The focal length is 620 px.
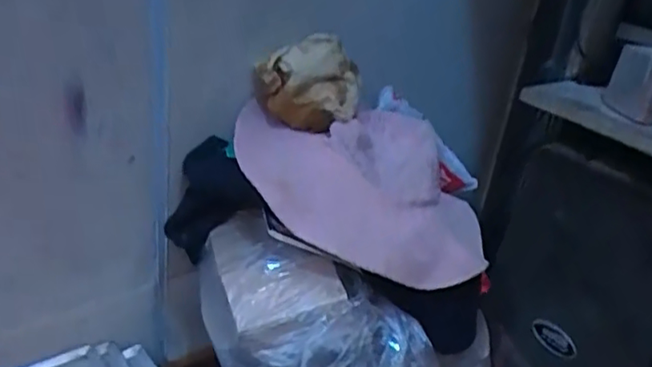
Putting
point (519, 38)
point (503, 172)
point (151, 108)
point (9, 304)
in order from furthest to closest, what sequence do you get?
point (503, 172) → point (519, 38) → point (9, 304) → point (151, 108)

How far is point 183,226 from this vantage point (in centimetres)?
76.4

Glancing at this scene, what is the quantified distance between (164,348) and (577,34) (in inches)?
29.10

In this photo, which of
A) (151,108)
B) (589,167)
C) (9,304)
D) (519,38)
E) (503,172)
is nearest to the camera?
(151,108)

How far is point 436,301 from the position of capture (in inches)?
27.70

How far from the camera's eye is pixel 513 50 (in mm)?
1014

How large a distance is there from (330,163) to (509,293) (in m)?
0.380

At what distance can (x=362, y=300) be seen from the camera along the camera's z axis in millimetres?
661

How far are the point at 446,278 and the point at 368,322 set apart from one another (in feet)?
0.334

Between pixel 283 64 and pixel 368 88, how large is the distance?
12.2 centimetres

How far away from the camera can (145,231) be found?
2.690ft

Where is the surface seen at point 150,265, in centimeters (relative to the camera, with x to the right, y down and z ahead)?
(-23.9, 11.2, 84.9)

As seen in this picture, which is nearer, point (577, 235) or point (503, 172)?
point (577, 235)

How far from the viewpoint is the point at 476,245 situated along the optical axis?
739 mm

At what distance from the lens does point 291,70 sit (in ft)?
2.315

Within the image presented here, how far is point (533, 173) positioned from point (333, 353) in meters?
0.379

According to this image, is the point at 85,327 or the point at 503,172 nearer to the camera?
the point at 85,327

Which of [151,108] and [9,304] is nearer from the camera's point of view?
[151,108]

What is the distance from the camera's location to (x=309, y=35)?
0.738 meters

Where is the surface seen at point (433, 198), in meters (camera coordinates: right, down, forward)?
(0.128, 0.018, 0.743)

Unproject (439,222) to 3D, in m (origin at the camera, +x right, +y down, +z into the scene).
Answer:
(0.131, 0.045, 0.721)

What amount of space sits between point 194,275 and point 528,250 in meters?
0.459

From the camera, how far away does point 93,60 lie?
1.856ft
